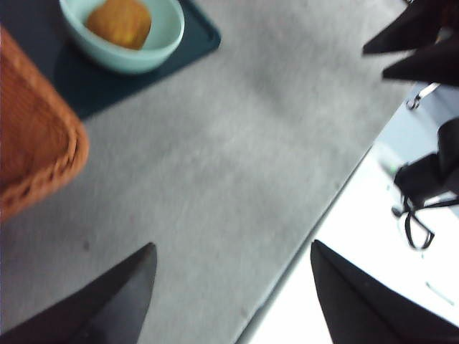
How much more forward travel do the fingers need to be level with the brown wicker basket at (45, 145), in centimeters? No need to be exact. About 15 cm along the axis.
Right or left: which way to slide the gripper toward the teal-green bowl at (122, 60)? My answer: left.
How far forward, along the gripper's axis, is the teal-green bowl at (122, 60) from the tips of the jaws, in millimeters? Around 238 mm forward.
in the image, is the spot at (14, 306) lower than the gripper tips Yes.
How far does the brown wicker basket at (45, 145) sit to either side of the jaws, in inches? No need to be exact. Should be 6 in left.
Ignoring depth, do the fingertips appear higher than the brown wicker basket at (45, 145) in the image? No.
